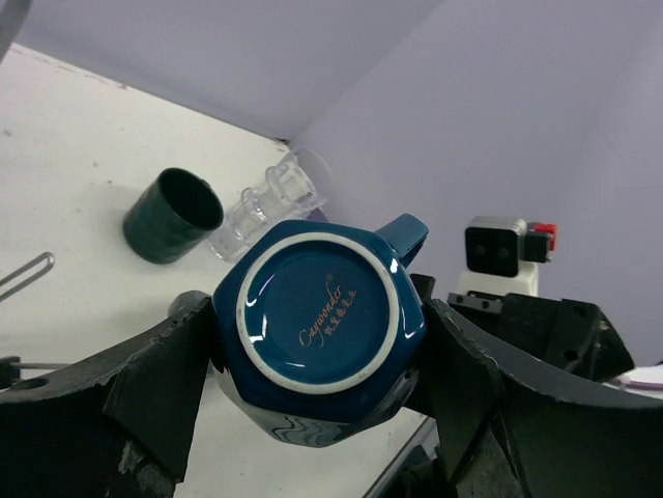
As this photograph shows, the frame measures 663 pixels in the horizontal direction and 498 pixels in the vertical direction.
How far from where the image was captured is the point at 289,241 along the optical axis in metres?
0.119

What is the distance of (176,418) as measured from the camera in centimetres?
10.5

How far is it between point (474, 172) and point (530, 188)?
0.116m

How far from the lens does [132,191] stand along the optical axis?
520 mm

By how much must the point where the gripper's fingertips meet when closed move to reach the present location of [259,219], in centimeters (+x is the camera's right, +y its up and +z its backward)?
(-9.6, 6.8, -39.1)

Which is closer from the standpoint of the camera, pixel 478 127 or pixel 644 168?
pixel 644 168

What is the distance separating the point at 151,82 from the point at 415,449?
782mm

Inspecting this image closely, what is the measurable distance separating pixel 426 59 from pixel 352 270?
0.923 m

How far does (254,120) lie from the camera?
0.929 meters

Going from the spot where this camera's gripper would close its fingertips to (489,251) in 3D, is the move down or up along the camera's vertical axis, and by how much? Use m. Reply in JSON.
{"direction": "up", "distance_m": 0.025}

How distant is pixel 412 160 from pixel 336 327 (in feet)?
2.811

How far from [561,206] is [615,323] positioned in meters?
0.234

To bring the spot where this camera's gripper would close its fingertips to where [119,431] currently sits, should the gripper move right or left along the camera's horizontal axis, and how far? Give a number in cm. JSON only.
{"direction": "left", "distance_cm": 3.5}

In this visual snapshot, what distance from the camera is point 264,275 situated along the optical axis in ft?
0.388

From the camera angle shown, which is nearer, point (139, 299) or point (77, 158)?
point (139, 299)

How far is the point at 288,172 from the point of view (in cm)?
50.9

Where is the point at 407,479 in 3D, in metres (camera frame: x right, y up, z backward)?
(0.103, -0.337, -0.594)

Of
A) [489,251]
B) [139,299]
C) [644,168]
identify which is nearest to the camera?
[489,251]

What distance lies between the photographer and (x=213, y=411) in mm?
436

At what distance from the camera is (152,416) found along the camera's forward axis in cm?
9.3

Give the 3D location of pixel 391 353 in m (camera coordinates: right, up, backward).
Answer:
(0.015, -0.028, -0.112)

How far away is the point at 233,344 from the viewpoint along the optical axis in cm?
11.5

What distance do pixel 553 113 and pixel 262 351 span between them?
858mm

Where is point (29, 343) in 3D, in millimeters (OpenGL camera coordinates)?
(-259, -77, -335)

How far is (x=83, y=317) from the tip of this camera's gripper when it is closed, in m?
0.333

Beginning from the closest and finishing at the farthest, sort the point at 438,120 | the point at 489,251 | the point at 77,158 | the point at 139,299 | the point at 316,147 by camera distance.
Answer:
the point at 489,251, the point at 139,299, the point at 77,158, the point at 438,120, the point at 316,147
